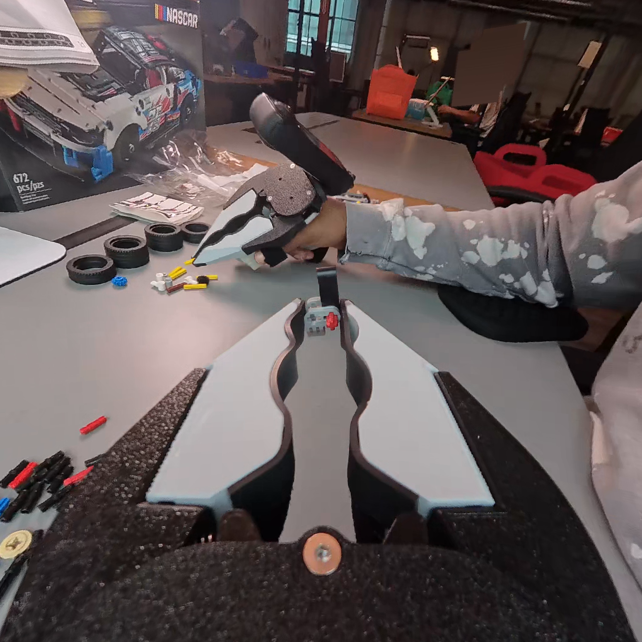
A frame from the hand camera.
Along the viewing direction, how far away is pixel (213, 400) (cm)? Reply in plain English. -> About 8.5 cm.
Pixel (505, 322) is how far from the camera (cm)? Reply in plain English. -> It's roughly 37.6 cm from the lens.
I need the actual distance from pixel (278, 35) to pixel (128, 471), not the on-screen one. Use cm. Reply in plain English. -> Roughly 568.6 cm.
Need depth of pixel (38, 323) from the camera. Use cm. Reply in plain English. -> 29.7 cm or so.
Pixel (128, 471) and pixel (577, 133): which of them is farther from the lens? Reply in plain English. -> Pixel (577, 133).
how far is pixel (0, 442) from pixel (38, 323) in real life
Use cm. Reply in plain English. -> Approximately 12.5 cm.
Estimate the distance from the camera to pixel (278, 35). Use cm. Reply in plain English. -> 444.3 cm.
Range to pixel (0, 442) (cm)? Reply in plain English. -> Approximately 20.8 cm.
